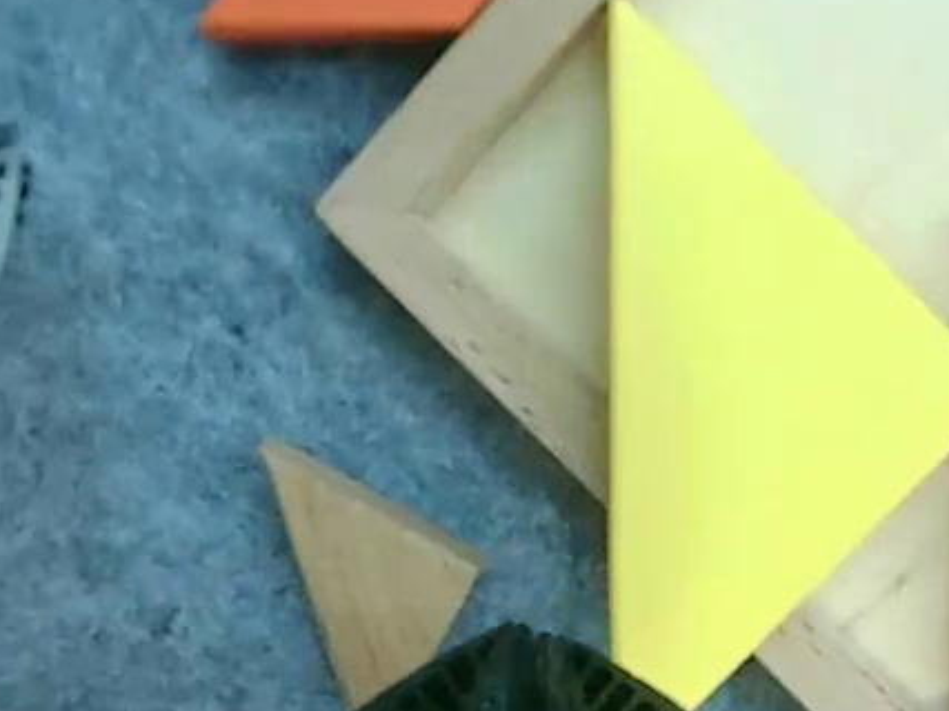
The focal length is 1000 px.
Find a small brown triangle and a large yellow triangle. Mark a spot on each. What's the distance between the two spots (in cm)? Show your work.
Small brown triangle: at (374, 567), depth ≈ 13.4 cm
Large yellow triangle: at (747, 409), depth ≈ 12.3 cm
Difference in the image plane ≈ 5.3 cm
Depth difference = 13.4 - 12.3 = 1.1 cm
Straight-line distance = √(difference in the image plane² + depth difference²) = √(5.3² + 1.1²) = 5.4 cm
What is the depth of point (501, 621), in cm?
14.3
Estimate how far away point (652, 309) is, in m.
0.121
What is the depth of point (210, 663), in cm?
14.9
